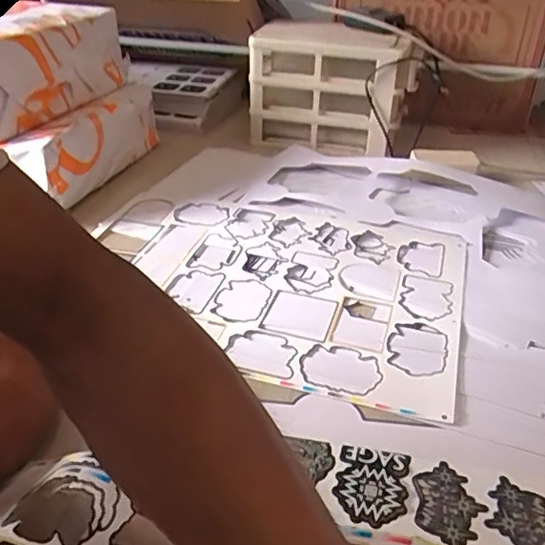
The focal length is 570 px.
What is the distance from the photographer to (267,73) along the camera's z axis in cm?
96.2

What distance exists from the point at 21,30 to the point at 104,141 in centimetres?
17.6

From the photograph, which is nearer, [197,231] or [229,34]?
[197,231]

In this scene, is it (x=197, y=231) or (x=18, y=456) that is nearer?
(x=18, y=456)

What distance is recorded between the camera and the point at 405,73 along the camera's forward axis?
906 millimetres

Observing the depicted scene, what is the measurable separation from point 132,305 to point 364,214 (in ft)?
1.85

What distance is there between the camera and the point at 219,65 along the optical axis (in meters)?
1.18

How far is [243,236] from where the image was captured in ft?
2.46

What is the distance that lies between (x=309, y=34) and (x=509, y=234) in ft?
1.62

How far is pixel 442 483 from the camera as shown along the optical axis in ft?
1.49

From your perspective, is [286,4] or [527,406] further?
[286,4]

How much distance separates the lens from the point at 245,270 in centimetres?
69.8

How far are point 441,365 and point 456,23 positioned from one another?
77.2 centimetres

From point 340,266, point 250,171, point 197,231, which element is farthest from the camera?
point 250,171

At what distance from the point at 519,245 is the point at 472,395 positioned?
0.30 m

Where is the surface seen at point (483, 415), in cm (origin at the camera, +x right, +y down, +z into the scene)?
(19.1, 13.0, 51.3)

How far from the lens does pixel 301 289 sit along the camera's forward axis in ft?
2.18

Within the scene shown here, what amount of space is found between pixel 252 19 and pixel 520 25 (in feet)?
1.67

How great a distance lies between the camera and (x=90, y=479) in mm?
381

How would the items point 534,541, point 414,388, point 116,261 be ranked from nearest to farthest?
point 116,261
point 534,541
point 414,388

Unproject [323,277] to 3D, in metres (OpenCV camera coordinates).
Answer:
(0.061, 0.006, 0.679)

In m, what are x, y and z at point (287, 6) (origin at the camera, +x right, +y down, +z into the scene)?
(0.028, -0.512, 1.087)

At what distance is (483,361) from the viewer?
0.57m
